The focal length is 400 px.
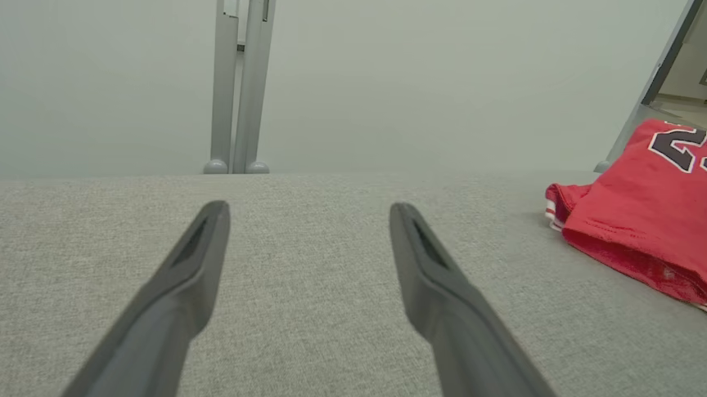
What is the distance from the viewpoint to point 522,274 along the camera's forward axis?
0.973 ft

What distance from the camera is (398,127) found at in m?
0.771

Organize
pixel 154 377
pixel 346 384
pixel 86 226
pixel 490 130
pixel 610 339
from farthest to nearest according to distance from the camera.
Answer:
pixel 490 130
pixel 610 339
pixel 86 226
pixel 346 384
pixel 154 377

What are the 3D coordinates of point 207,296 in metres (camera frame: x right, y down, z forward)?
(-0.030, 0.021, 0.080)

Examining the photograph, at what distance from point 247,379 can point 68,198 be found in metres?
0.200

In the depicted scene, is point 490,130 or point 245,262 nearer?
point 245,262

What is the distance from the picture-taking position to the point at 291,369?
0.596ft

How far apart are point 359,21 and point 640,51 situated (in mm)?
700

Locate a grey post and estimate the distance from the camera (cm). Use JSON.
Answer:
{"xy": [240, 42], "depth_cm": 57.5}

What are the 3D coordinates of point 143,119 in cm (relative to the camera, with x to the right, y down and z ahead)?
(-31.9, -12.2, 56.7)

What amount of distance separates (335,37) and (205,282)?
61.0 cm

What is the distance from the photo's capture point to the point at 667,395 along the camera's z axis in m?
0.229

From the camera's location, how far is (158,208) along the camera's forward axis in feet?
0.894

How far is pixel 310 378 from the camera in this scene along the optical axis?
18.0 cm

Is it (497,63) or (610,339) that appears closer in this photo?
(610,339)

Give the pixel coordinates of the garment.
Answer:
(666, 223)

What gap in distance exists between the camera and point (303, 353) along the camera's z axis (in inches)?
7.53

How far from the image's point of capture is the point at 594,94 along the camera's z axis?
95.6 centimetres

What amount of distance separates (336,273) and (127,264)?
0.124 metres
